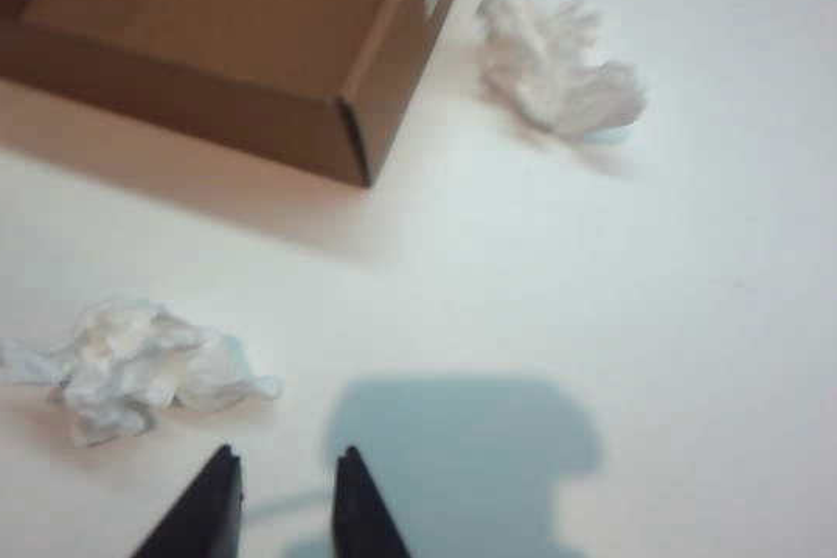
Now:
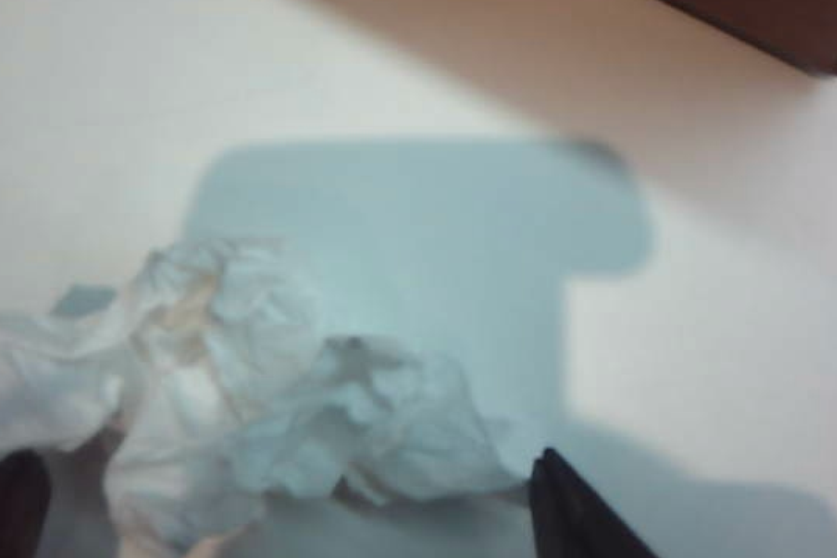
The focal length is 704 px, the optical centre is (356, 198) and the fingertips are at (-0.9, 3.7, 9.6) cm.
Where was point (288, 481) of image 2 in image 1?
[147, 395]
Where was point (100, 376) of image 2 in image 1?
[62, 363]
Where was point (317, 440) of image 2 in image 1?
[161, 378]
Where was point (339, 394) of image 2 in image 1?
[157, 340]
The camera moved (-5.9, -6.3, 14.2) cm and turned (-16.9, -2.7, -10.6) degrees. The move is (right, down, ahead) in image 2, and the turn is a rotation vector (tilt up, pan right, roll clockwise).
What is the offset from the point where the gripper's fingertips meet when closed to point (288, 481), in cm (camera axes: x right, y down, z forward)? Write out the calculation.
In image 1: (147, 395)
Lens distortion: small
Corrected for the turn = (147, 395) rotated by (16.9, 2.7, 10.6) degrees = (176, 146)
Parallax in y = 146 - 481 = -335 px
Pixels from centre = 146 - 198 = -52 px
Depth = (focal length × move down - pixels from centre × move ahead) / parallax = (704 × (-6.3) - (-52) × 14.2) / (-335) = (-4435.2 - (-738.4)) / (-335) = -3696.8 / (-335) = 11.0 cm
Right of the camera = (x - centre x) × depth / focal length = (288 - 356) × 11.0 / 704 = -1.1 cm
Down from the camera = (y - centre y) × depth / focal length = (481 - 198) × 11.0 / 704 = 4.4 cm
From the fingertips = (right, down, depth) - fingertips = (-1.1, 4.4, 11.0) - (-0.9, 3.7, 9.6) = (-0.2, 0.7, 1.4) cm
Would closing now pinch that exact spot? maybe
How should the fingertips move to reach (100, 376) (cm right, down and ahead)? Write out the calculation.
In image 1: (62, 363)
Lens distortion: small
Corrected for the turn = (62, 363) rotated by (16.9, 2.7, 10.6) degrees = (98, 101)
Parallax in y = 101 - 376 = -275 px
Pixels from centre = 101 - 198 = -97 px
Depth = (focal length × move down - pixels from centre × move ahead) / parallax = (704 × (-6.3) - (-97) × 14.2) / (-275) = (-4435.2 - (-1377.4)) / (-275) = -3057.8 / (-275) = 11.1 cm
Right of the camera = (x - centre x) × depth / focal length = (100 - 356) × 11.1 / 704 = -4.0 cm
Down from the camera = (y - centre y) × depth / focal length = (376 - 198) × 11.1 / 704 = 2.8 cm
From the fingertips = (right, down, depth) - fingertips = (-4.0, 2.8, 11.1) - (-0.9, 3.7, 9.6) = (-3.1, -0.9, 1.5) cm
Would closing now pinch that exact spot? no
